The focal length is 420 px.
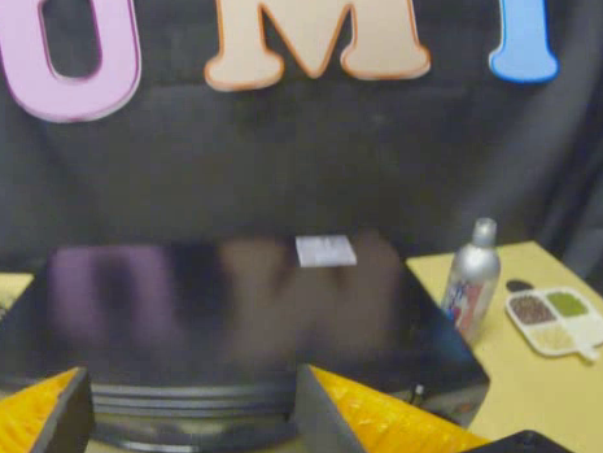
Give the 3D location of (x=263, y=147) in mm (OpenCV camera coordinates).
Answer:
(-56, -141, 649)

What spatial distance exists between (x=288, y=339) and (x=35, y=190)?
59.4 centimetres

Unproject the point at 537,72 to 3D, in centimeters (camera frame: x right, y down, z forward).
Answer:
(45.2, -30.4, 64.3)

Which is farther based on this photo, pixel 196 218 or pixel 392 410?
pixel 196 218

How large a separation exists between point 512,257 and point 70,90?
2.724 feet

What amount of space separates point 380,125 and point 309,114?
0.118 metres

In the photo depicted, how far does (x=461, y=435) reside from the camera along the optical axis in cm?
9.8

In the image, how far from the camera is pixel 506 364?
18.51 inches

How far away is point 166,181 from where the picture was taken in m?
0.651

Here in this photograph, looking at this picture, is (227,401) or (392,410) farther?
(227,401)

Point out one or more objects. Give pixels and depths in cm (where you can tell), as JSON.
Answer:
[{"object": "silver bottle", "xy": [471, 279], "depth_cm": 48.5}, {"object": "black toaster oven", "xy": [205, 312], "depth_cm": 28.4}, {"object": "small white divided dish", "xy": [558, 318]}]

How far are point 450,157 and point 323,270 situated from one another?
0.465 metres

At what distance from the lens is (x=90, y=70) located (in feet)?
1.808

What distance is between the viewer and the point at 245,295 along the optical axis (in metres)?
0.306

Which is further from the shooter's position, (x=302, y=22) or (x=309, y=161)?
(x=309, y=161)

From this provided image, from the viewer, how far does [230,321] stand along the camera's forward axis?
276mm

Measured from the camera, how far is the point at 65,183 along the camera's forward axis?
2.057 ft

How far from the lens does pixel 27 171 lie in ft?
1.991
